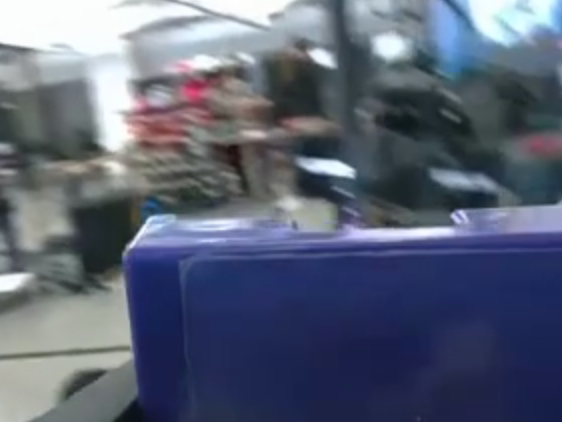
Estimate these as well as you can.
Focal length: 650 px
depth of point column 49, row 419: 3 inches
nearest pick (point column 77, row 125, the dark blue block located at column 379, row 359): the dark blue block located at column 379, row 359
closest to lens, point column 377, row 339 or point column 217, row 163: point column 377, row 339
